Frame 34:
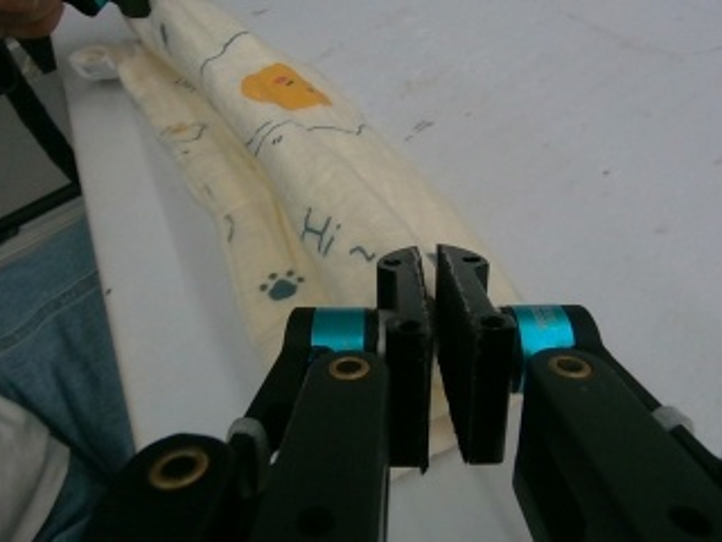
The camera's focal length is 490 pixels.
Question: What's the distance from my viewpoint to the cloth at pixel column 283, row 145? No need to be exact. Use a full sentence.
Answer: The cloth at pixel column 283, row 145 sits 0.20 meters from the camera.

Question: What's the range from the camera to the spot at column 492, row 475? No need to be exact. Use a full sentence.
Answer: Measured from the camera, the spot at column 492, row 475 is 0.13 meters away.

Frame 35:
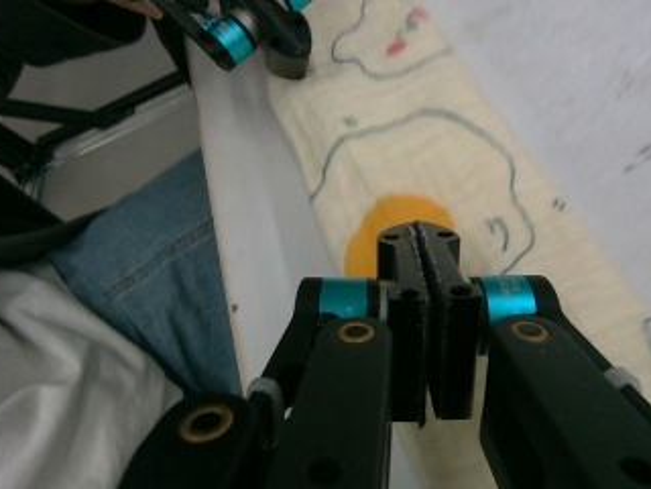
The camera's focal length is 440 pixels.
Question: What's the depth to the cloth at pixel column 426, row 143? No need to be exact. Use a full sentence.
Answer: The camera's distance to the cloth at pixel column 426, row 143 comes out to 0.18 meters.

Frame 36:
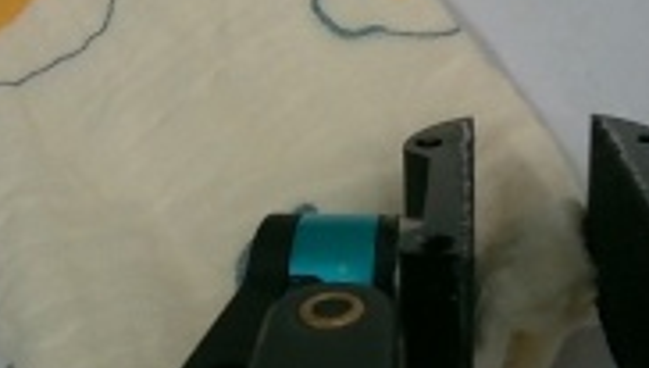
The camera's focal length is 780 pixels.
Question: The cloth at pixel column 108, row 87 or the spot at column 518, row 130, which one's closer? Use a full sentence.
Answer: Looking at the spot at column 518, row 130 and the cloth at pixel column 108, row 87, the camera sits closer to the spot at column 518, row 130.

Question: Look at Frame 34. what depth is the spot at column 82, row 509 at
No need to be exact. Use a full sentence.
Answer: The scene depth at the spot at column 82, row 509 is 0.31 meters.

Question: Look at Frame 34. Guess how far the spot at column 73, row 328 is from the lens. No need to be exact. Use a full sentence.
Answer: Seen from the camera, the spot at column 73, row 328 lies at a depth of 0.35 meters.

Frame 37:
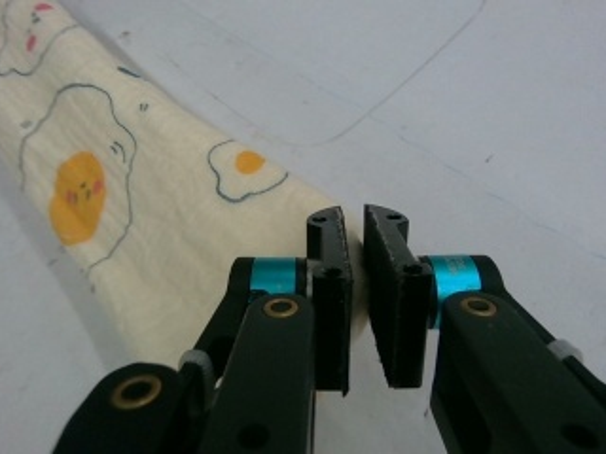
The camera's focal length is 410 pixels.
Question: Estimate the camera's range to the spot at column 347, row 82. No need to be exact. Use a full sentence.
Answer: Looking through the camera, the spot at column 347, row 82 is about 0.20 meters away.

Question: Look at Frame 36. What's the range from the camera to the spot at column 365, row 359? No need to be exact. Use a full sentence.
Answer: The picture puts the spot at column 365, row 359 at a depth of 0.06 meters.

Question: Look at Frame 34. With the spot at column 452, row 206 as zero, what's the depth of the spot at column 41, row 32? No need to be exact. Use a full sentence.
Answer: The camera's distance to the spot at column 41, row 32 is greater than its distance to the spot at column 452, row 206 by 0.13 meters.

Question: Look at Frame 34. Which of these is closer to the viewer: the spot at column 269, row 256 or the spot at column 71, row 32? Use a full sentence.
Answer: In the comparison between the spot at column 269, row 256 and the spot at column 71, row 32, the closer to the camera is the spot at column 269, row 256.

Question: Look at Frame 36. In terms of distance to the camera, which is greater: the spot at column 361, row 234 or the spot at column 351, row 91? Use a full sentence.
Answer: In terms of distance to the camera, between the spot at column 361, row 234 and the spot at column 351, row 91 the larger belongs to the spot at column 351, row 91.

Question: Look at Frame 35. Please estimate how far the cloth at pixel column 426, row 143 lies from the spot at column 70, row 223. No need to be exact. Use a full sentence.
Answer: The vector from the cloth at pixel column 426, row 143 to the spot at column 70, row 223 has a length of 0.29 meters.

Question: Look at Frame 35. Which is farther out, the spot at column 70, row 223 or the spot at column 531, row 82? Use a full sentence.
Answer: Between the spot at column 70, row 223 and the spot at column 531, row 82, the greater distance from the camera belongs to the spot at column 70, row 223.

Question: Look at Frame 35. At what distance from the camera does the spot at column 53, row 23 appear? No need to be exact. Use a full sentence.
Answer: From where the picture was taken, the spot at column 53, row 23 is about 0.24 meters away.

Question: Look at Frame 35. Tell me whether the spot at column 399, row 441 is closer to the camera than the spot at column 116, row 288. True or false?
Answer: True.

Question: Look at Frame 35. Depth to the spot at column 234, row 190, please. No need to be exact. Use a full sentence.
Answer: From the lens, the spot at column 234, row 190 is about 0.21 meters away.

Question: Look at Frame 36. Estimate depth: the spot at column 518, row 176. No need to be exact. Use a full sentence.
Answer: Looking through the camera, the spot at column 518, row 176 is about 0.10 meters away.

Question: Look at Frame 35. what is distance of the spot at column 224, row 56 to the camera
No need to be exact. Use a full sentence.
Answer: The distance between the lens and the spot at column 224, row 56 is 0.16 meters.

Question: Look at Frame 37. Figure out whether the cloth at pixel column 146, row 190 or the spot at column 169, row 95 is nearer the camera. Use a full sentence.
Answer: Between the cloth at pixel column 146, row 190 and the spot at column 169, row 95, the nearer to the camera turns out to be the cloth at pixel column 146, row 190.

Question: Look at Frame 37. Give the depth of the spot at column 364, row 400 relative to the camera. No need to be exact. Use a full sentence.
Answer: The z-distance from the camera to the spot at column 364, row 400 is 0.13 meters.

